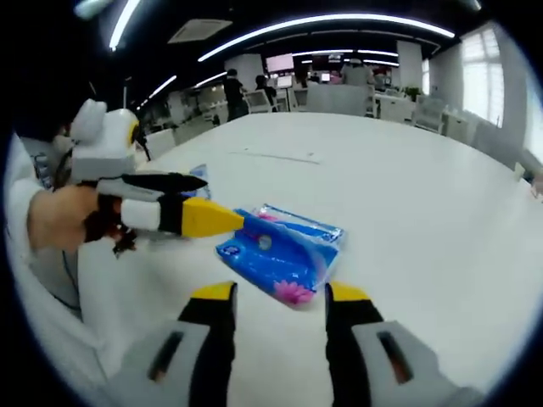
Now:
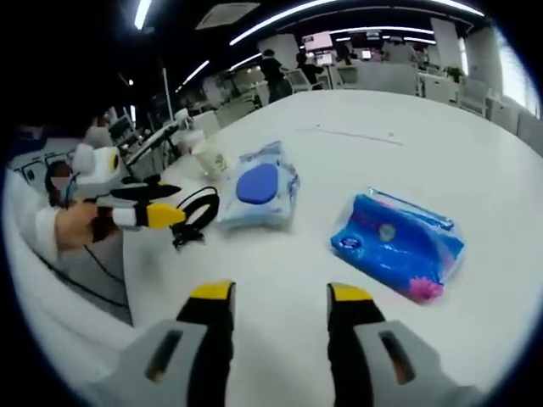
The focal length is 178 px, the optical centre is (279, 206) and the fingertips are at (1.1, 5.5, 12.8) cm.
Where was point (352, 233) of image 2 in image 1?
[236, 242]
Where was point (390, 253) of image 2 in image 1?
[263, 259]
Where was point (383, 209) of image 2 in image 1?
[261, 223]
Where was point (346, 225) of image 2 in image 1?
[233, 235]
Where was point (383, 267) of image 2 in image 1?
[254, 271]
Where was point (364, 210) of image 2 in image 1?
[245, 223]
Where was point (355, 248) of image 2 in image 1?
[232, 255]
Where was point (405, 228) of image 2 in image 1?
[281, 239]
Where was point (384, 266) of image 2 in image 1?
[254, 270]
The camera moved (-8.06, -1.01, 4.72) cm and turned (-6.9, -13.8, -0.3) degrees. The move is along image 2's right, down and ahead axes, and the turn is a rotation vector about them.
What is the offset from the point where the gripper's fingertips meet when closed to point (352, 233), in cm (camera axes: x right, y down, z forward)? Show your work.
In image 1: (236, 242)
Lens distortion: too large to triangulate
Depth ~ 17.8 cm
Right of the camera ~ 7.8 cm
Down from the camera ~ 3.0 cm
Offset = (right, down, depth) - fingertips = (7.8, 3.0, 17.8) - (1.1, 5.5, 12.8) = (6.7, -2.5, 5.0) cm
Between the fingers? no
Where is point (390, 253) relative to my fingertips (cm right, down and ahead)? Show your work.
In image 1: (263, 259)
Lens distortion: too large to triangulate
Depth ~ 14.6 cm
Right of the camera ~ 10.9 cm
Down from the camera ~ 4.6 cm
Offset = (right, down, depth) - fingertips = (10.9, 4.6, 14.6) - (1.1, 5.5, 12.8) = (9.8, -0.9, 1.8) cm
Between the fingers? no
